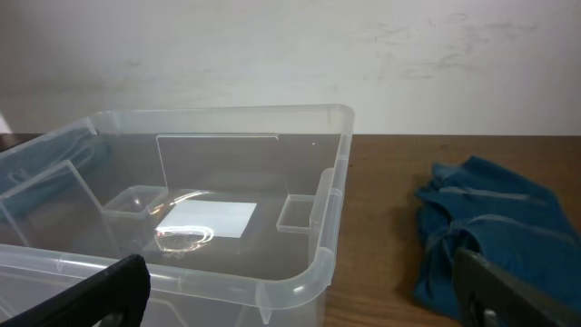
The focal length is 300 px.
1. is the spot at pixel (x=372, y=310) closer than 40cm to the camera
yes
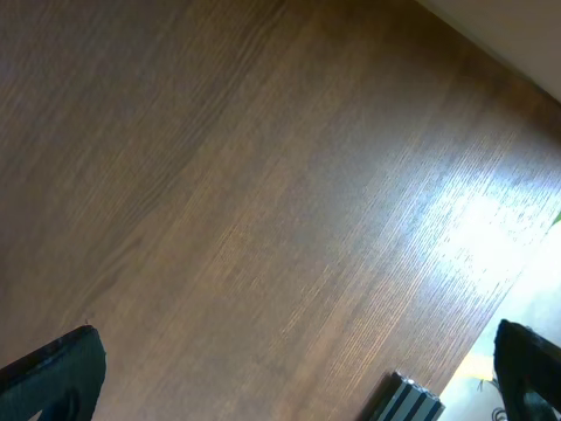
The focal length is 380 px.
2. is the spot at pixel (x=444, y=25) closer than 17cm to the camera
no
